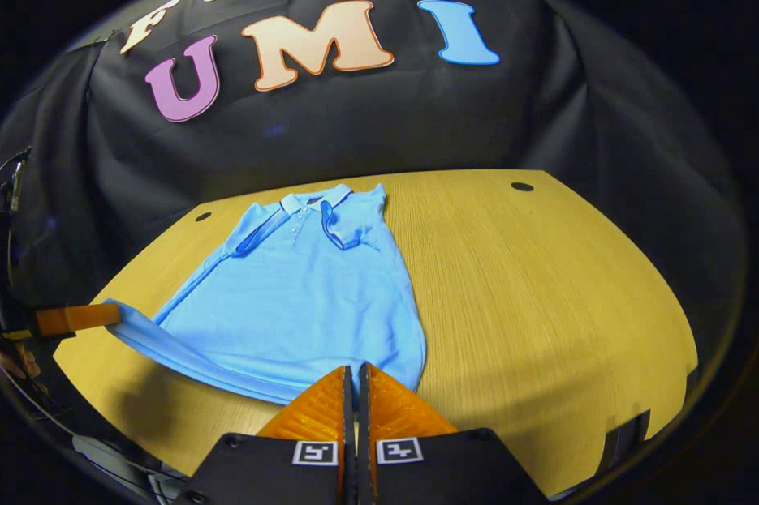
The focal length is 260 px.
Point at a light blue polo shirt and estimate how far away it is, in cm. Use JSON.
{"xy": [291, 308], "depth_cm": 30.7}
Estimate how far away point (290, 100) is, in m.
0.537
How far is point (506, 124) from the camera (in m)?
0.533
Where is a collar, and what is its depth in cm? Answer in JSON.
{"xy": [294, 201], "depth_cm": 56.8}
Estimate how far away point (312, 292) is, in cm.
32.5
